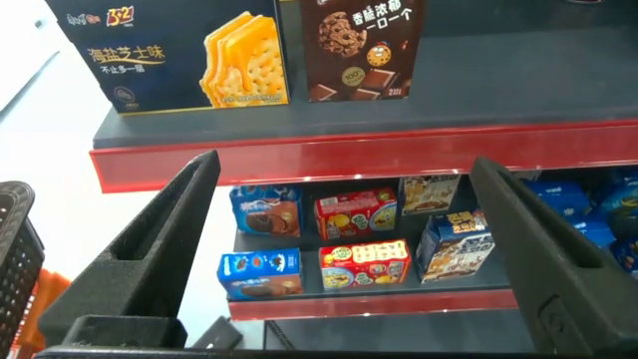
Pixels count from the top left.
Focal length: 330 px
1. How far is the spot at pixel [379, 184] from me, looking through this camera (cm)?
I'd say 60 centimeters.
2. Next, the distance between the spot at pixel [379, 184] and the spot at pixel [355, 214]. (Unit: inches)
It comes to 3 inches.
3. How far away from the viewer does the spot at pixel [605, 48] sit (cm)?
I'd estimate 32 centimeters.
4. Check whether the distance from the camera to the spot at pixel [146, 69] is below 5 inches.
No
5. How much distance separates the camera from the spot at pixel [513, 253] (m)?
Roughly 0.10 meters.
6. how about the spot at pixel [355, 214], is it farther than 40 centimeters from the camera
Yes
